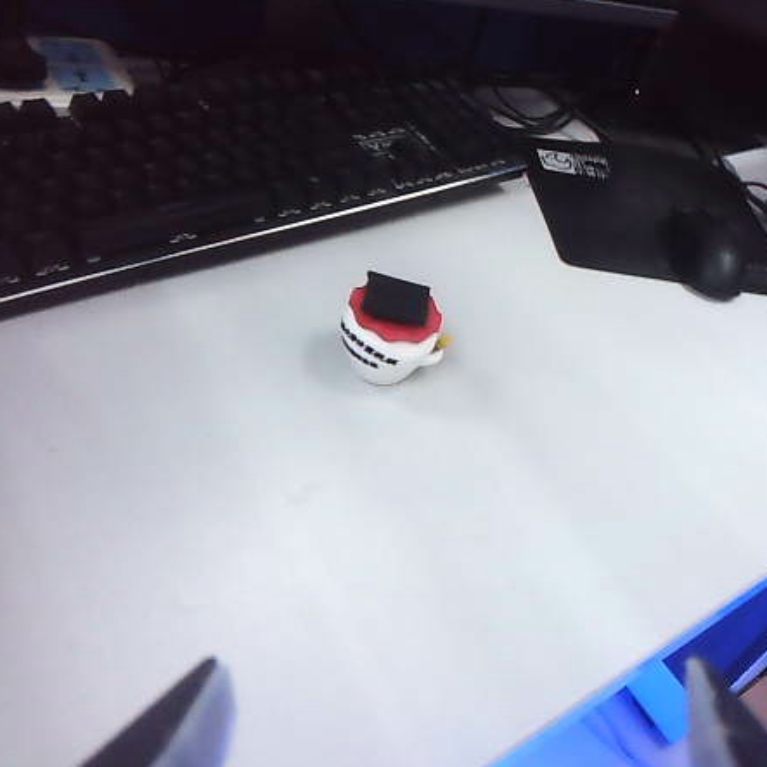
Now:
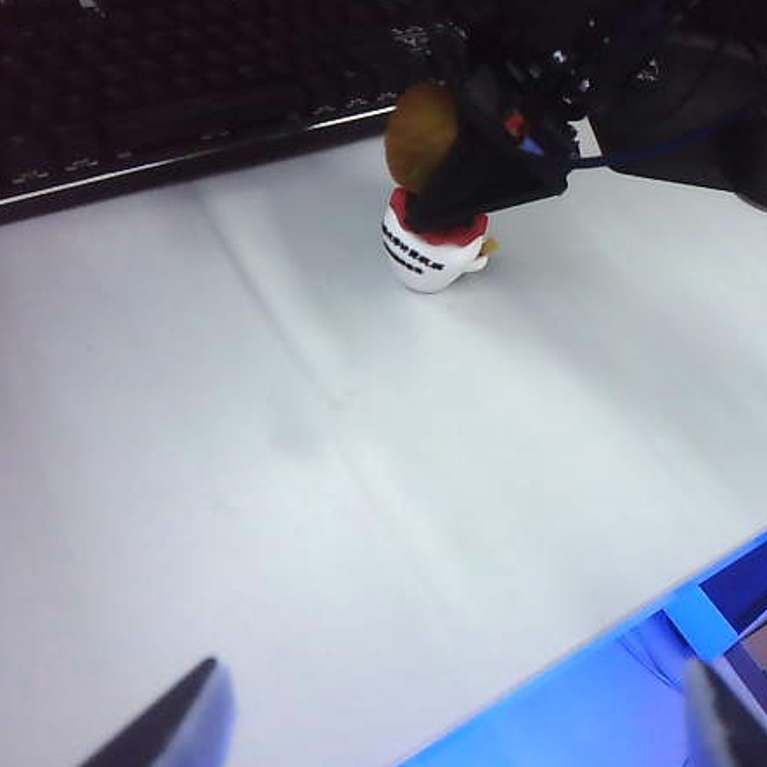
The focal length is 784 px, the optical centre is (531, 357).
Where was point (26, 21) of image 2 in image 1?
[4, 133]
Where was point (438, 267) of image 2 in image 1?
[393, 362]
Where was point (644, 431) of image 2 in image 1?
[594, 519]
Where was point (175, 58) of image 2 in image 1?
[147, 166]
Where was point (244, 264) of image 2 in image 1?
[208, 362]
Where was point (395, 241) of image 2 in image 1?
[352, 337]
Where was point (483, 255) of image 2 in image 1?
[439, 349]
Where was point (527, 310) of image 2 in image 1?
[482, 402]
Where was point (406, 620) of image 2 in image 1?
[358, 717]
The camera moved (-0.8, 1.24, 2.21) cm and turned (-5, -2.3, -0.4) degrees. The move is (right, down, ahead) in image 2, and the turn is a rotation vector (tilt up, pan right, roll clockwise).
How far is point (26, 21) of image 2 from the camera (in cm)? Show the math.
In image 1: (4, 133)
Lens distortion: small
Corrected for the turn = (4, 133) rotated by (5, 2.3, 0.4) degrees = (36, 60)
Disparity in y = 60 - 21 = 39 px
Pixels from centre = 60 - 357 = -297 px
Depth = (focal length * move down - pixels from centre * move ahead) / disparity = (784 * 1.24 - (-297) * 2.21) / 39 = (972.16 - (-656.37)) / 39 = 1628.53 / 39 = 41.8 cm
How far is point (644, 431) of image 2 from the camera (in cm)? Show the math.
In image 1: (594, 519)
Lens distortion: small
Corrected for the turn = (594, 519) rotated by (5, 2.3, 0.4) degrees = (624, 450)
Disparity in x = 624 - 644 = -20 px
Pixels from centre = 624 - 531 = 93 px
Depth = (focal length * move right - pixels from centre * move ahead) / disparity = (784 * (-0.8) - 93 * 2.21) / (-20) = (-627.2 - 205.53) / (-20) = -832.73 / (-20) = 41.6 cm
